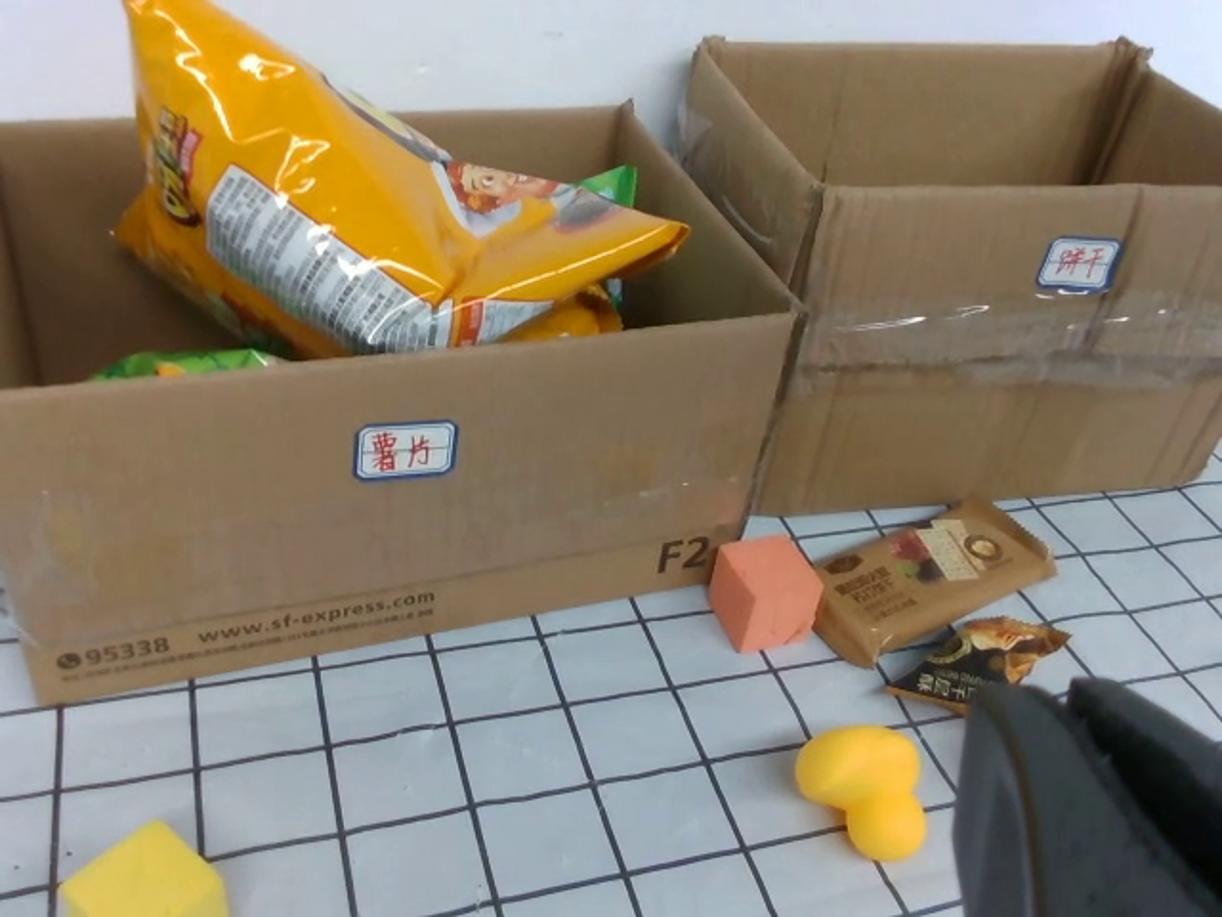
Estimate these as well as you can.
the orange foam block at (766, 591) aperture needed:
51mm.
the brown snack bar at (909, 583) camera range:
549mm.
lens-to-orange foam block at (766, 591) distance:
508mm.
